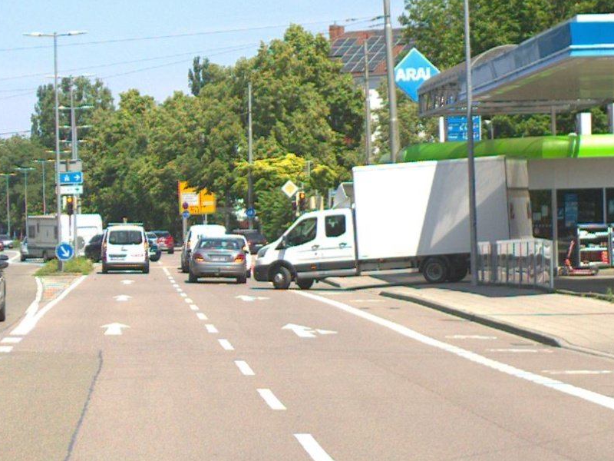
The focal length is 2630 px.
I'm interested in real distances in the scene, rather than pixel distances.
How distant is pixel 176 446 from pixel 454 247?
178ft

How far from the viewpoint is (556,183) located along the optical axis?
79557 mm

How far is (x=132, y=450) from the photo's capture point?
18064mm

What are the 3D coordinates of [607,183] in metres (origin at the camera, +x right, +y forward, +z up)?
(8.96, 79.02, 1.39)

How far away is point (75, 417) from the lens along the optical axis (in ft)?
70.9

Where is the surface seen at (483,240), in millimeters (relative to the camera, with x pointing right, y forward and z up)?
(4827, 72276, -291)

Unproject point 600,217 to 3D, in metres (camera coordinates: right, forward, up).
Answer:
(8.76, 79.11, 0.41)

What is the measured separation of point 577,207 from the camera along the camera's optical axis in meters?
78.9

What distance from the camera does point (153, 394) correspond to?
2477 centimetres

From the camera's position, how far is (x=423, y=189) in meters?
72.8

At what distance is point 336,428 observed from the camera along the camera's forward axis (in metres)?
20.5

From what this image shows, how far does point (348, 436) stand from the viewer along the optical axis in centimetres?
1978

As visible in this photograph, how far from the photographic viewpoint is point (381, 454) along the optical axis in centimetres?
1811

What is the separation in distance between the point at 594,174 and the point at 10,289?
125ft
